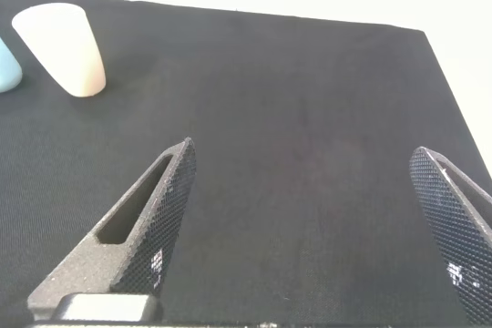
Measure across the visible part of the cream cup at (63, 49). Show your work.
True size ≈ 8.1 cm
Edge pixels: (42, 65), (90, 29)
Apparent size = √((90 − 42)² + (65 − 29)²) = 60 px
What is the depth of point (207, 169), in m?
0.37
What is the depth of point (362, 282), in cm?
30.1
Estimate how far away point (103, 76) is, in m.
0.44
